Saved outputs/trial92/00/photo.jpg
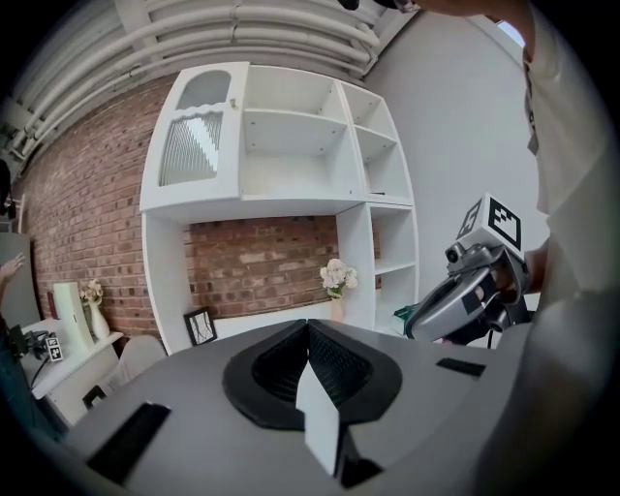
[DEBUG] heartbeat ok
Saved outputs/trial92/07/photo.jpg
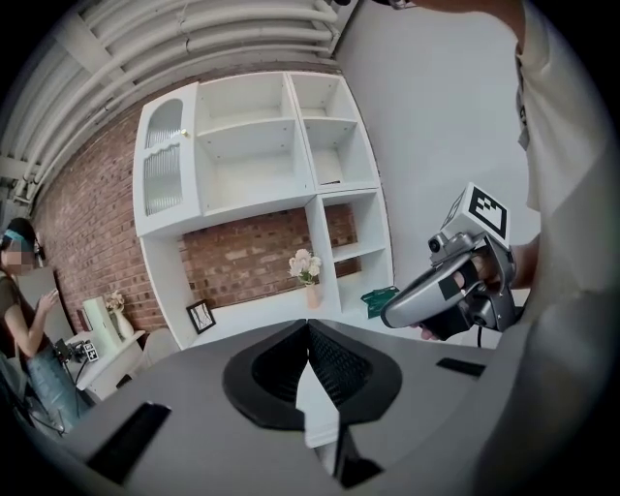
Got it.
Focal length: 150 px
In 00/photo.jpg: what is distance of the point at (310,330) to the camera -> It's 4 inches away.
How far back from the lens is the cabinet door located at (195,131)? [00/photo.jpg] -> Approximately 12 inches.
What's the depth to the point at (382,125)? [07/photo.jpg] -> Close to 28 inches.
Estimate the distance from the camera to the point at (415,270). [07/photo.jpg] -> Looks like 31 inches.
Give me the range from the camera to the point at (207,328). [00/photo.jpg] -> I'd estimate 19 inches.
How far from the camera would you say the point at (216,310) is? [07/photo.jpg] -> Depth: 26 inches.
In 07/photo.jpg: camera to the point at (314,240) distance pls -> Roughly 27 inches.
